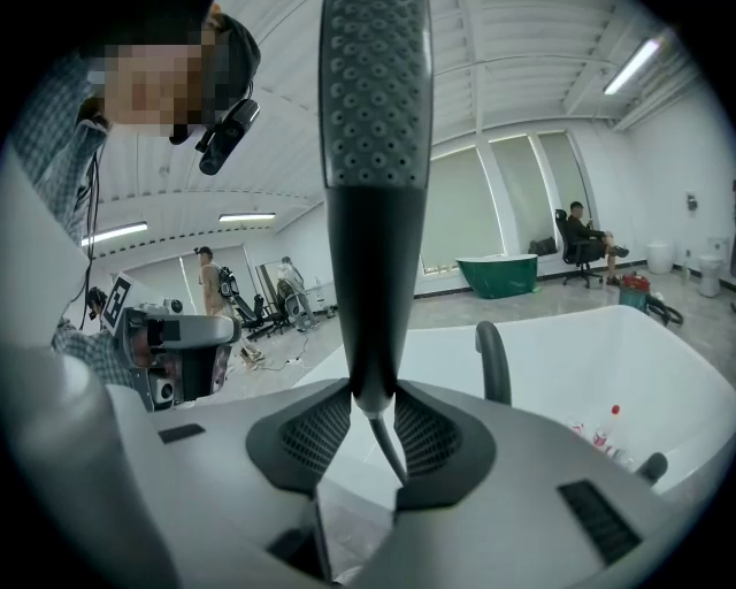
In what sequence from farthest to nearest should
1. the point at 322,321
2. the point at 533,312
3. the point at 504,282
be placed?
1. the point at 322,321
2. the point at 504,282
3. the point at 533,312

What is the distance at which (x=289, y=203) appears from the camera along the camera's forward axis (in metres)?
3.597

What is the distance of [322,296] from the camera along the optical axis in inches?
175.00

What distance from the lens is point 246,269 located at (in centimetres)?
441.0

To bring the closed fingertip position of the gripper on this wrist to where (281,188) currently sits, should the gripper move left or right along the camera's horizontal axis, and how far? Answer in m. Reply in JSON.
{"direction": "left", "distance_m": 1.865}

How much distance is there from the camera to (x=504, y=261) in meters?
2.164

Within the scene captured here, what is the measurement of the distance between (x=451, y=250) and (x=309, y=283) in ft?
13.032

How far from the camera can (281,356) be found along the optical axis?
262.9cm

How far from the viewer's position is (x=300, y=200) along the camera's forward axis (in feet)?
12.541

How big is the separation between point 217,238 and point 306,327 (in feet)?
11.809

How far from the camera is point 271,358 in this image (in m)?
2.616

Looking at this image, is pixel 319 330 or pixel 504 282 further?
pixel 319 330

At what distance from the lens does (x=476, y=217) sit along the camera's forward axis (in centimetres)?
287.4

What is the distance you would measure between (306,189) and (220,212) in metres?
2.022

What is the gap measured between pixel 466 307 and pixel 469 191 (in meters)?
2.217

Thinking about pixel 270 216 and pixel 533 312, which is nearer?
pixel 533 312

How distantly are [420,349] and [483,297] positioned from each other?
2.441m

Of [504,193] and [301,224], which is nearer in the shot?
[504,193]

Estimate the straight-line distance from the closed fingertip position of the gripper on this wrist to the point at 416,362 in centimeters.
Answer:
78.1

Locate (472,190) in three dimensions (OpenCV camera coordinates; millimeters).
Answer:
(1923, -1962, 2746)

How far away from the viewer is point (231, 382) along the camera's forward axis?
6.656 ft

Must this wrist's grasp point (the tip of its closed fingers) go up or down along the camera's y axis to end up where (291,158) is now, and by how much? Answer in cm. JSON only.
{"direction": "up", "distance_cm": 229.4}

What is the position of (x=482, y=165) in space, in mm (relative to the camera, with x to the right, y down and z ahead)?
(2087, -2405, 2479)

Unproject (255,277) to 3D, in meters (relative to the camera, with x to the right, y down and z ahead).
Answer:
(-3.359, -0.463, 4.544)

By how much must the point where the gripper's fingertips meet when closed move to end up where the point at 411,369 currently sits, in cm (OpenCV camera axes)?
(20.0, 31.1, 67.3)

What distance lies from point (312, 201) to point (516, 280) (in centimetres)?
466.8

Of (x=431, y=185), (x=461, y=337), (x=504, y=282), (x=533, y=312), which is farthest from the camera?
(x=431, y=185)
